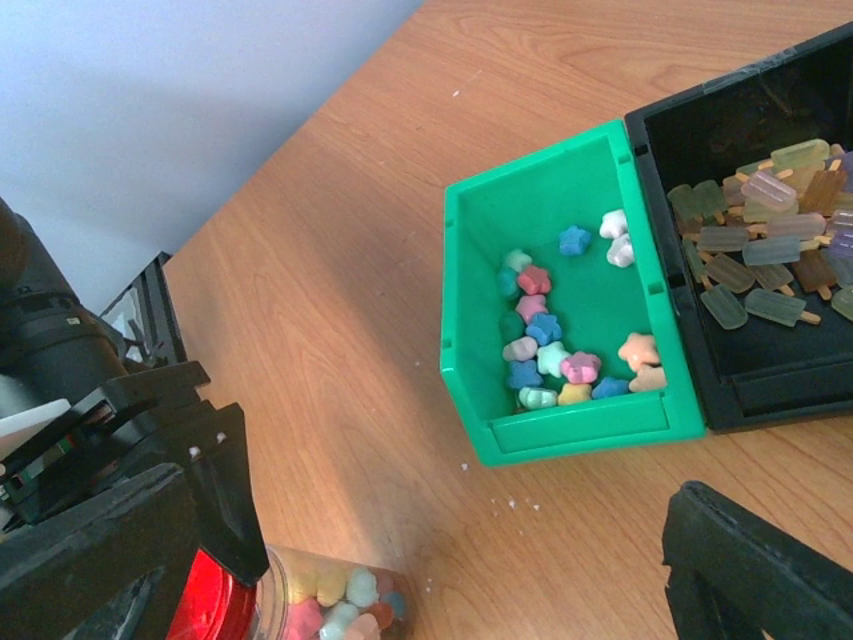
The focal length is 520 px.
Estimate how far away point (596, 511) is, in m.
0.28
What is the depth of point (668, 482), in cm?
27.3
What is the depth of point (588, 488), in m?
0.29
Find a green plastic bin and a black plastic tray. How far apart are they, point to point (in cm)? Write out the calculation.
Green plastic bin: pixel (535, 212), depth ≈ 36.3 cm
Black plastic tray: pixel (693, 139), depth ≈ 30.7 cm
Offset in the image plane ≈ 8.9 cm
Depth offset = 36.3 - 30.7 = 5.6 cm
Total distance = sqrt(offset in the image plane^2 + depth offset^2) = sqrt(8.9^2 + 5.6^2) = 10.5 cm
